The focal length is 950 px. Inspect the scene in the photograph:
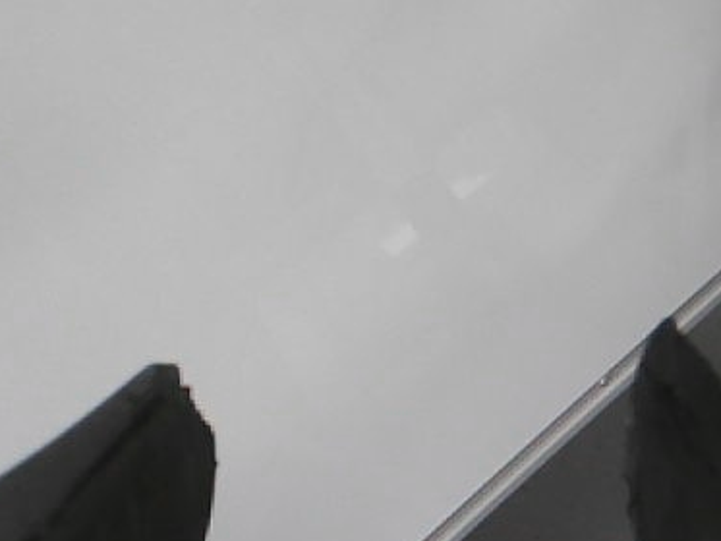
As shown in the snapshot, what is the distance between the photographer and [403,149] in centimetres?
38.6

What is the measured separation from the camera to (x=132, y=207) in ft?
1.13

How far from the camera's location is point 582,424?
0.50m

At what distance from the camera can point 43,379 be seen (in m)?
0.36

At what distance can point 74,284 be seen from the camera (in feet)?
1.14

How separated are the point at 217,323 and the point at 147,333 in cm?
2.7

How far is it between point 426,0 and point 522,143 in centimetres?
8.3

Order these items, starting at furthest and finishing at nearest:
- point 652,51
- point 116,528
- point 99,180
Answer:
point 652,51, point 99,180, point 116,528

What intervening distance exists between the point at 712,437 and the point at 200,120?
0.27m

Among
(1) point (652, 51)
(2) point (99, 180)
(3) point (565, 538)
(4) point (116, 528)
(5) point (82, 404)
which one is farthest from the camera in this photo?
(3) point (565, 538)

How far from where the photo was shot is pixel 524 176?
1.374ft

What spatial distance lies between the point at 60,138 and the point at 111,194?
0.087ft

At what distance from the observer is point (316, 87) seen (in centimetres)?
35.8

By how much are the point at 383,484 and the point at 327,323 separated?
0.316ft

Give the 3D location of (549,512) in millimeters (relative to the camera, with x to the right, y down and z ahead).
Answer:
(225, 287, 1135)

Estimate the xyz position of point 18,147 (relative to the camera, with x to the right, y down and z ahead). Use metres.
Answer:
(-0.113, -0.041, 0.320)

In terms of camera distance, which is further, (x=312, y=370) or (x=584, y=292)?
(x=584, y=292)

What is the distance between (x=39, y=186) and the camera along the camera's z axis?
32.8cm

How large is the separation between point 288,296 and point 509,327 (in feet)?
0.39

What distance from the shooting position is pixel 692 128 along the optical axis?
452 millimetres

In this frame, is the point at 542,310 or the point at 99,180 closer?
the point at 99,180

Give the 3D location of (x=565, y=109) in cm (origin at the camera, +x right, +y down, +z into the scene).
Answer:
(9.1, -7.2, 41.3)

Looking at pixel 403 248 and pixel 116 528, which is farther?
pixel 403 248
